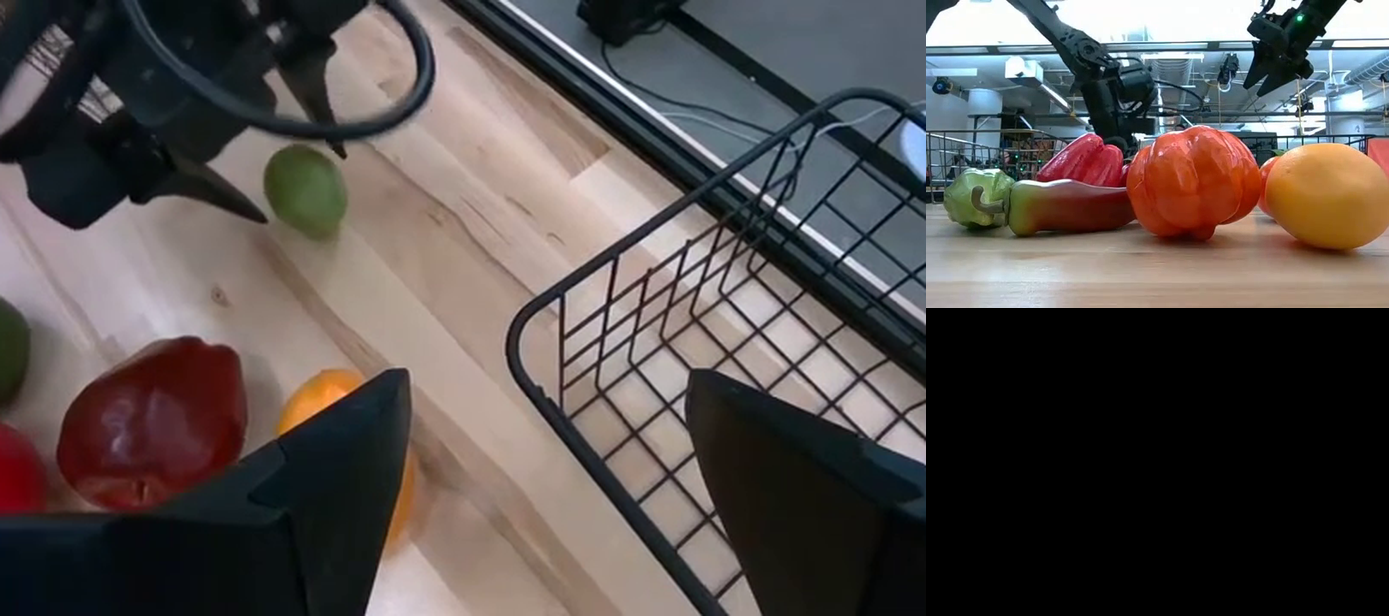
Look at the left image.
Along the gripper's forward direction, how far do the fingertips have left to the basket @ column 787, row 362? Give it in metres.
0.197m.
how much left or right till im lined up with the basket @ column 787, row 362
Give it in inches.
6.0in to the right.
